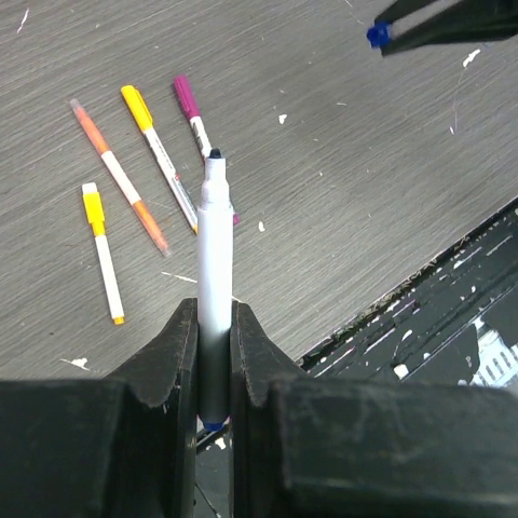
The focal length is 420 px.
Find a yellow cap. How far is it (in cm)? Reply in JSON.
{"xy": [134, 99], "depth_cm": 35.7}
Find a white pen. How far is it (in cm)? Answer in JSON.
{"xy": [215, 210], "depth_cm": 10.1}
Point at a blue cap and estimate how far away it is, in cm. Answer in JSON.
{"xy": [379, 35], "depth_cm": 26.8}
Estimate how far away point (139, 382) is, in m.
0.078
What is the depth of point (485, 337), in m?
0.406
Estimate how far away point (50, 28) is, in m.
0.360
